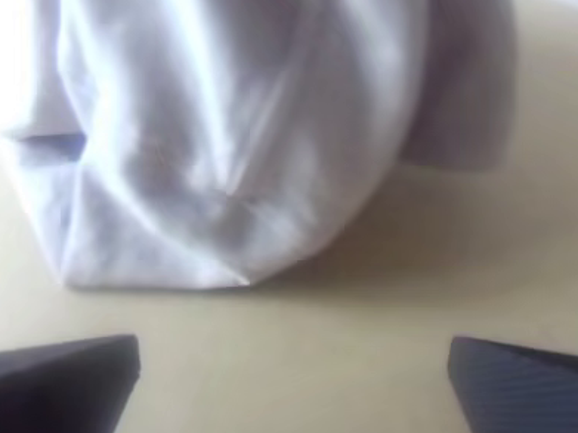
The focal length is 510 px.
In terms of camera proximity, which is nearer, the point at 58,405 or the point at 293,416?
the point at 58,405

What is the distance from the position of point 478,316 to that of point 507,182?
74 mm

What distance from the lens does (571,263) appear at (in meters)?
0.180

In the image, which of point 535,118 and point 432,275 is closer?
point 432,275

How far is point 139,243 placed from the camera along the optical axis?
0.554 ft

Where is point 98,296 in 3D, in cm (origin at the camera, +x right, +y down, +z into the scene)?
(-7.0, 2.9, 17.7)

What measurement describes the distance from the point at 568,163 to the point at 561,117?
0.039 m

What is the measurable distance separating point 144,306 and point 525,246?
0.486 feet

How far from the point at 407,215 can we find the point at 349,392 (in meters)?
0.079

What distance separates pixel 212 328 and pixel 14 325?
0.078 m

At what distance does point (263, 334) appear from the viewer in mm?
166

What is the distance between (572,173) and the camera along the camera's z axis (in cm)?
21.5

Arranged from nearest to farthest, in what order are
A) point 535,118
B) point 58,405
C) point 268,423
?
point 58,405, point 268,423, point 535,118

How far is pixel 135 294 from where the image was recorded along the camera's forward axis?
17.8cm

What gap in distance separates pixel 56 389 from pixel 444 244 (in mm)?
152

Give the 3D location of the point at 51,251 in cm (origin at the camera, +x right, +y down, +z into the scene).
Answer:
(-9.3, 1.4, 18.4)

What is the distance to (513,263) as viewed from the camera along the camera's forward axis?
182 millimetres

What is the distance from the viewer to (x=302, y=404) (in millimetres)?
149

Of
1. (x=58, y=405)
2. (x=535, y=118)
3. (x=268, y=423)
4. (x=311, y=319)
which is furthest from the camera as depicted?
(x=535, y=118)

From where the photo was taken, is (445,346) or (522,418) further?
(445,346)

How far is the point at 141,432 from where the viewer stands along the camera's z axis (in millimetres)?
143

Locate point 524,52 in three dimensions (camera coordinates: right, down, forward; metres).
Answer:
(0.152, -0.107, 0.292)

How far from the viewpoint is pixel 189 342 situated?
6.48 inches
